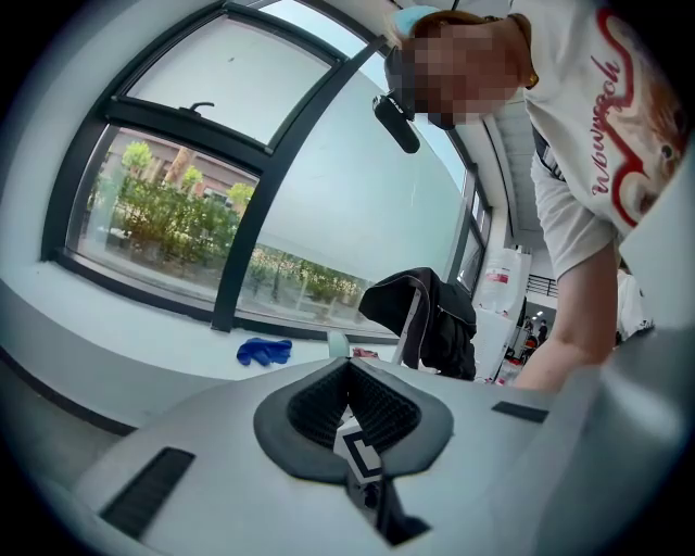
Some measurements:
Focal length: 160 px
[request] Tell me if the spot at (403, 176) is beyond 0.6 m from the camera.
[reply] yes
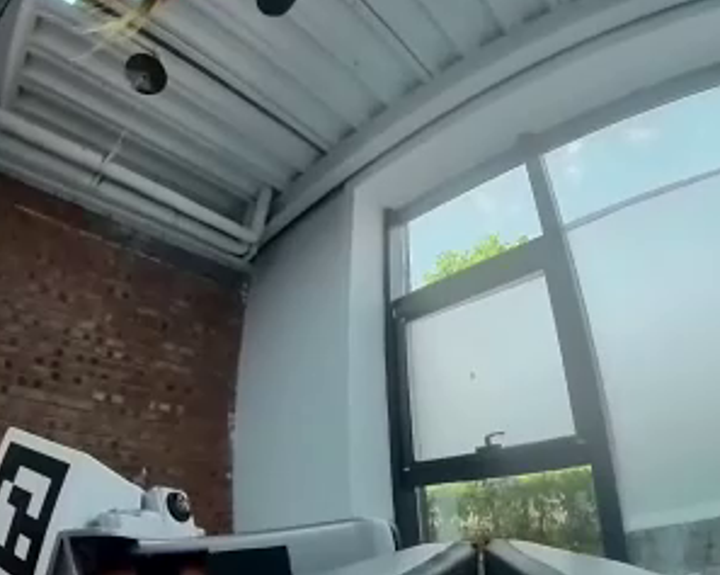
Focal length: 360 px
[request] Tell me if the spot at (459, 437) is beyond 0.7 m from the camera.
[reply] yes
